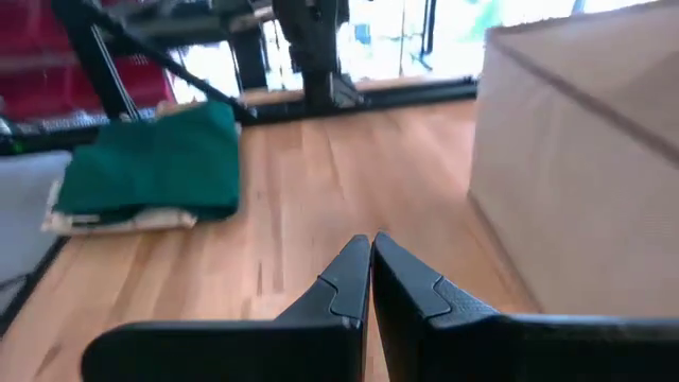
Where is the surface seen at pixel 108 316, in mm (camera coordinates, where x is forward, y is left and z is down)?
(345, 232, 126)

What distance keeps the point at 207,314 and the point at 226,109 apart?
1.206 ft

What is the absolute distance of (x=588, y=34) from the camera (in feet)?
1.030

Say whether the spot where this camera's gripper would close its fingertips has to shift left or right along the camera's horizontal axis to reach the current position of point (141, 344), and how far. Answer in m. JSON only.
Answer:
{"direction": "left", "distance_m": 0.030}

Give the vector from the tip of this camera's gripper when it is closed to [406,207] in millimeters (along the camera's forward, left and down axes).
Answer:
(341, -80, 1)

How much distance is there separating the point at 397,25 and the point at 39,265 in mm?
3118

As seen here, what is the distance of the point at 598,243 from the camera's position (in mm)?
220

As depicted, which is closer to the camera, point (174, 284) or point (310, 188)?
point (174, 284)

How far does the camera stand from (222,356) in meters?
0.034

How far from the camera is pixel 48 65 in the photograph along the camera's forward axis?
1992 millimetres

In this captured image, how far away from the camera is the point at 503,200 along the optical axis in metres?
0.357

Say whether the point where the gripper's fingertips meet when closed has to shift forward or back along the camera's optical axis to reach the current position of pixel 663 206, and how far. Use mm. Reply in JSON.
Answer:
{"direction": "forward", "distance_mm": 59}

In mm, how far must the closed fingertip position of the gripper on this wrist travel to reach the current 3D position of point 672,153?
157

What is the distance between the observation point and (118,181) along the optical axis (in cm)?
43.0

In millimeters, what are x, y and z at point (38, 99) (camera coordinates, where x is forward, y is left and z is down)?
(2069, 1821, -568)

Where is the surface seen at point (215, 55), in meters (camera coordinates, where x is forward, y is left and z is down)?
(0.983, 0.351, -0.394)

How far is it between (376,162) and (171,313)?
1.134 ft

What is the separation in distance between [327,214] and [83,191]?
0.302 metres

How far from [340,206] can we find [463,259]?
168 millimetres

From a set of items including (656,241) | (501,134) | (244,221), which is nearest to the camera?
(656,241)

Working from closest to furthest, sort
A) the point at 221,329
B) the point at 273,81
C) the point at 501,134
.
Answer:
the point at 221,329
the point at 501,134
the point at 273,81

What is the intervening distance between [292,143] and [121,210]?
0.285m

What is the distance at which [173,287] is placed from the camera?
14.58 inches

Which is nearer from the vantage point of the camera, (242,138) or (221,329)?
(221,329)

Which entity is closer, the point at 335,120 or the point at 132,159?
the point at 132,159

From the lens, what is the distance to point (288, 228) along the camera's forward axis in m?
0.433

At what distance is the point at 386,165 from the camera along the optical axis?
0.534 meters
